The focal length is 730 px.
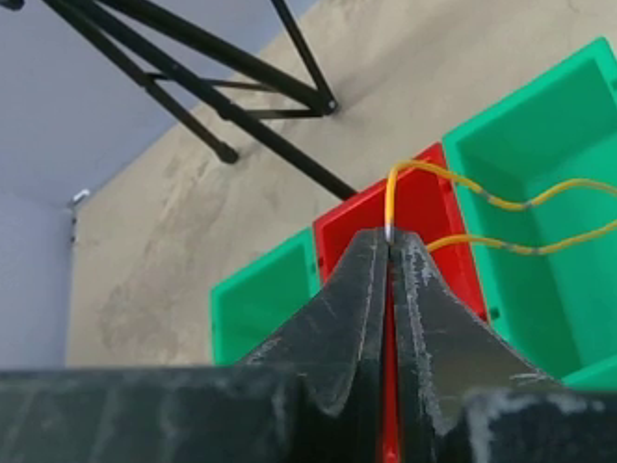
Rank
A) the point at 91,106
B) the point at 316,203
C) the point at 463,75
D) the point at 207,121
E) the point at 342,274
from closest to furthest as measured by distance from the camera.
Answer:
the point at 342,274
the point at 463,75
the point at 316,203
the point at 207,121
the point at 91,106

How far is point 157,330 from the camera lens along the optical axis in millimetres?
797

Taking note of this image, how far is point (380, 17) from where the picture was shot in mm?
665

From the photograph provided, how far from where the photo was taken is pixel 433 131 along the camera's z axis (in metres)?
0.577

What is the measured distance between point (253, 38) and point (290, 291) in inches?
13.95

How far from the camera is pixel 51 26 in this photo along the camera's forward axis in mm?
809

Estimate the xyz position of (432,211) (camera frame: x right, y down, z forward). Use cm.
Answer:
(8.7, -1.4, 50.9)

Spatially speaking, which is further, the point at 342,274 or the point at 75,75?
the point at 75,75

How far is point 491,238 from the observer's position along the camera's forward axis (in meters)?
0.422

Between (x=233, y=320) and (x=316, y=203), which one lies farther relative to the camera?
(x=316, y=203)

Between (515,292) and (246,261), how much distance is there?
35.1cm

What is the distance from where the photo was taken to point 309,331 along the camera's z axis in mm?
93

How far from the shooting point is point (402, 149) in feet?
1.958

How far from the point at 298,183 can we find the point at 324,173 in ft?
0.453

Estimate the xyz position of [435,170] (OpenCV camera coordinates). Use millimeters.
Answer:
(76, -37, 433)

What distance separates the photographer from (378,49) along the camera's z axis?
25.80 inches

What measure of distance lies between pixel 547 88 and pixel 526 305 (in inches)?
4.99

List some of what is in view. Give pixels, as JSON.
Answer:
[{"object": "yellow-orange strand", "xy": [532, 201]}]
